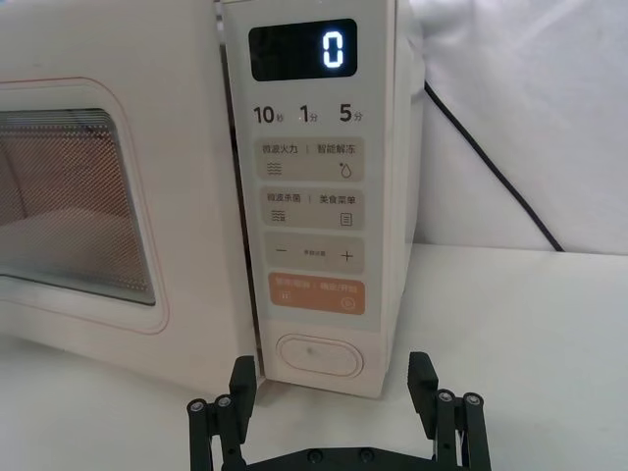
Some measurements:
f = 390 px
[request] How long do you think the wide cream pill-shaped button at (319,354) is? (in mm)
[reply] About 57 mm.
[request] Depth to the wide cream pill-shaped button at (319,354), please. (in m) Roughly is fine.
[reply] Around 0.25 m.
